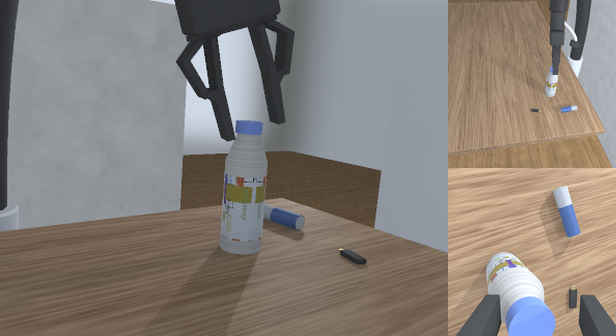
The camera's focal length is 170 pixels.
* **the battery at (566, 211) depth (from camera):** 23 cm
* **the point at (515, 287) distance to camera:** 12 cm
* **the bottle at (519, 296) depth:** 12 cm
* **Distance (the plug at (573, 297), the bottle at (519, 296)):** 18 cm
* **sensor-to-point at (562, 171) distance:** 24 cm
